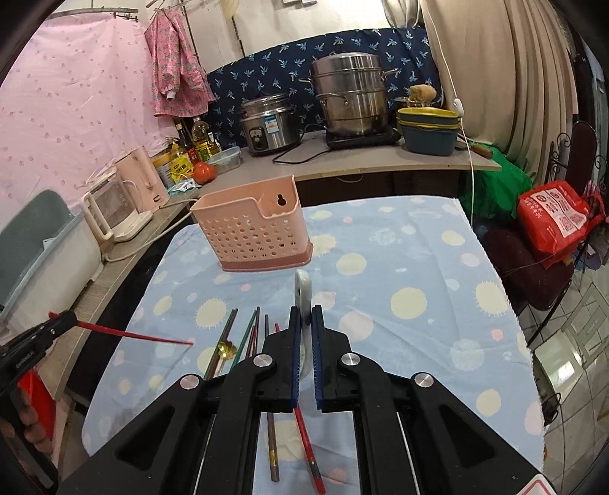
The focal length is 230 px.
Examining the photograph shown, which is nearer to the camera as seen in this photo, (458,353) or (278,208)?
(458,353)

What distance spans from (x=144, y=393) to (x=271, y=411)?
0.361 meters

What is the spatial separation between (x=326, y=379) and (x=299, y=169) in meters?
0.737

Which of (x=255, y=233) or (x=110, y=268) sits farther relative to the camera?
(x=110, y=268)

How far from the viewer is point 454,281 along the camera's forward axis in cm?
30.5

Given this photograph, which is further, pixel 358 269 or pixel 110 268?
pixel 110 268

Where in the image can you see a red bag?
(551, 217)

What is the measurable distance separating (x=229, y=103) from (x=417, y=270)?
1.256m

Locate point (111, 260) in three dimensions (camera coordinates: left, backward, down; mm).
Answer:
(560, -506, 13)

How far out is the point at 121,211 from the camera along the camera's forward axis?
0.573 m

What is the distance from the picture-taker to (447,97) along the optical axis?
737 millimetres

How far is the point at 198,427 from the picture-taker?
0.049 meters

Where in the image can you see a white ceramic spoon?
(303, 295)

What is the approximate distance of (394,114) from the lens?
0.857 metres

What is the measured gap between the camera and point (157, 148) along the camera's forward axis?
0.966 m

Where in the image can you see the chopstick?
[137, 335]

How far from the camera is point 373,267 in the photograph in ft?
1.219

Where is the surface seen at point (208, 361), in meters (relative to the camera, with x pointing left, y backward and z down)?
(0.144, -0.301, 0.154)

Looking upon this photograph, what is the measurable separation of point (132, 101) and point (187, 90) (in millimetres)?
304

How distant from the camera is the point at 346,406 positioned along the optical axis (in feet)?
0.200
